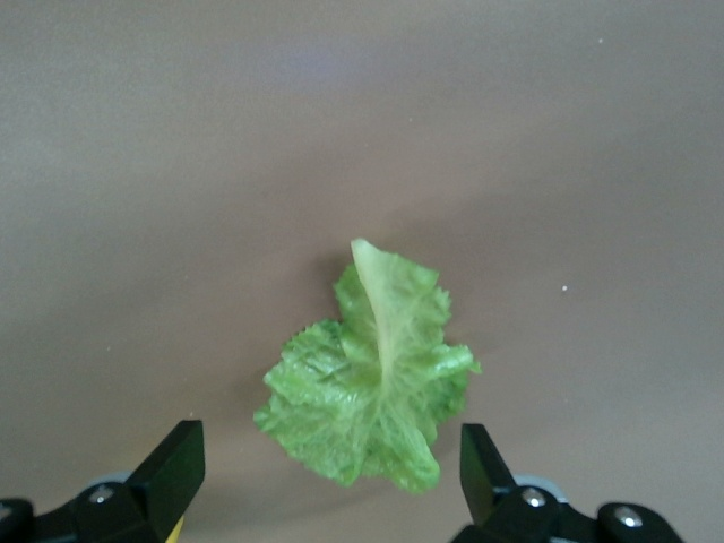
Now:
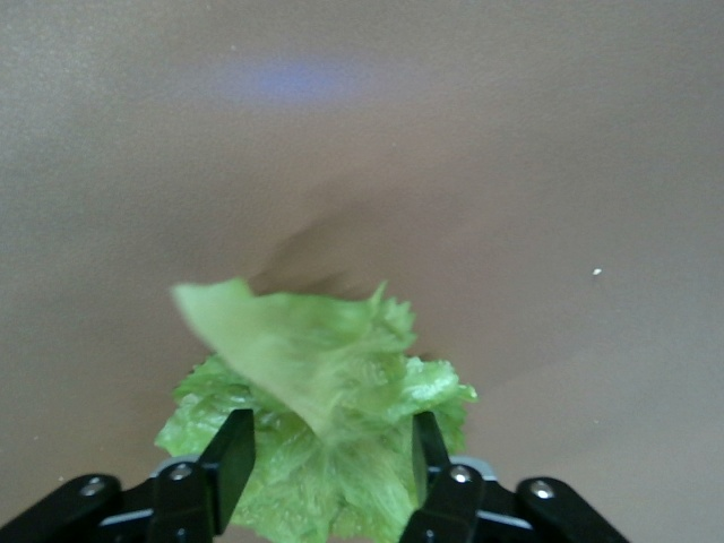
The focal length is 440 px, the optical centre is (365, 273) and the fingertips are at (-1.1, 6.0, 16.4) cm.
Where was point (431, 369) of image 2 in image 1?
[454, 350]
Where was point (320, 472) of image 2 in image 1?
[370, 418]
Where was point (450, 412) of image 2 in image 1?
[457, 381]
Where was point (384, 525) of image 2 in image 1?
[409, 460]
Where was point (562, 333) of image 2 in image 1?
[541, 328]
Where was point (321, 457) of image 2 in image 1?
[376, 404]
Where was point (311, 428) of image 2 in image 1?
[380, 372]
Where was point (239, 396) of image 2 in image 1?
[328, 356]
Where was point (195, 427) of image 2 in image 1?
[291, 373]
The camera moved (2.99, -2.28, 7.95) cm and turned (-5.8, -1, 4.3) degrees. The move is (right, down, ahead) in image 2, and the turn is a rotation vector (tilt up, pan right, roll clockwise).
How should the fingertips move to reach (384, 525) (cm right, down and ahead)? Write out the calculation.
Match in image 1: (409, 460)
Lens distortion: small
Without the rotation = (409, 460) rotated by (5.8, 1, -4.3) degrees = (427, 406)
Shift in y = 406 − 525 = -119 px
Pixels from centre = 406 − 273 = 133 px
Depth = (focal length × move down − pixels from centre × move ahead) ÷ shift = (440 × (-2.28) − 133 × 7.95) ÷ (-119) = (-1003.2 − 1057.35) ÷ (-119) = -2060.55 ÷ (-119) = 17.3 cm
Right of the camera = (x − centre x) × depth ÷ focal length = (384 − 365) × 17.3 ÷ 440 = 0.7 cm
Down from the camera = (y − centre y) × depth ÷ focal length = (525 − 273) × 17.3 ÷ 440 = 9.9 cm
Offset = (right, down, depth) − fingertips = (0.7, 9.9, 17.3) − (-1.1, 6.0, 16.4) = (1.8, 3.9, 0.9) cm
Would closing now pinch that exact spot? no
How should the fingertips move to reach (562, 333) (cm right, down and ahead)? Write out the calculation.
Match in image 1: (541, 328)
Lens distortion: small
Without the rotation = (541, 328) rotated by (5.8, 1, -4.3) degrees = (551, 270)
Shift in y = 270 − 333 = -63 px
Pixels from centre = 270 − 273 = -3 px
Depth = (focal length × move down − pixels from centre × move ahead) ÷ shift = (440 × (-2.28) − (-3) × 7.95) ÷ (-63) = (-1003.2 − (-23.85)) ÷ (-63) = -979.35 ÷ (-63) = 15.5 cm
Right of the camera = (x − centre x) × depth ÷ focal length = (562 − 365) × 15.5 ÷ 440 = 6.9 cm
Down from the camera = (y − centre y) × depth ÷ focal length = (333 − 273) × 15.5 ÷ 440 = 2.1 cm
Offset = (right, down, depth) − fingertips = (6.9, 2.1, 15.5) − (-1.1, 6.0, 16.4) = (8.0, -3.9, -0.9) cm
Would closing now pinch that exact spot? no
